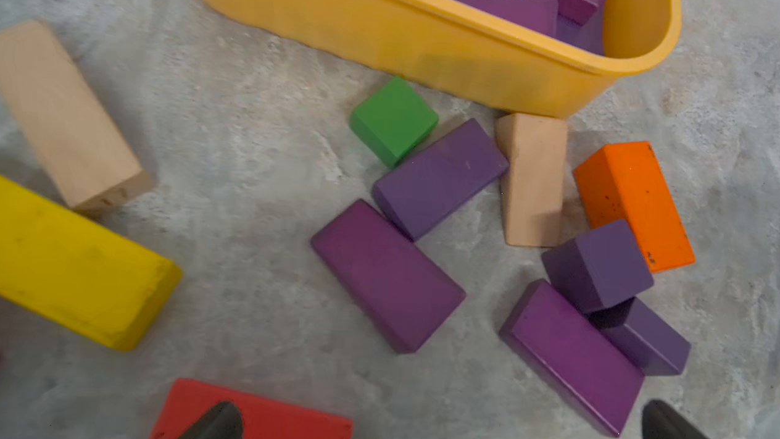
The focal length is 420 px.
nearer the camera? the long purple brick at (x=396, y=284) or the red block at (x=293, y=438)
=> The red block, it seems.
The red block at (x=293, y=438) and the long purple brick at (x=396, y=284): distance?
=> That's roughly 58 mm.
